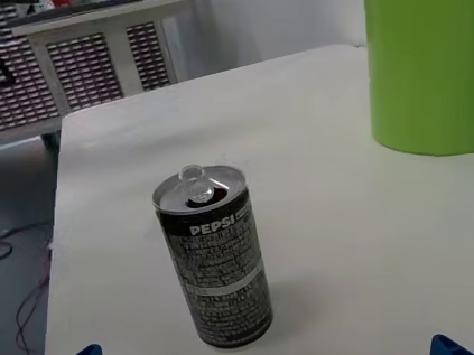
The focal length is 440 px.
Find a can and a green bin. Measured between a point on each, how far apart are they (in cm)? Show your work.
Can: pixel (215, 257), depth: about 23.4 cm
Green bin: pixel (449, 24), depth: about 38.0 cm
Gap across the image: about 26.9 cm
Depth gap = 38.0 - 23.4 = 14.6 cm
Straight-line distance = sqrt(gap across the image^2 + depth gap^2) = sqrt(26.9^2 + 14.6^2) = 30.6 cm
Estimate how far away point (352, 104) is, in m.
0.619
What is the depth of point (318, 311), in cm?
28.9
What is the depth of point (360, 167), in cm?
45.4
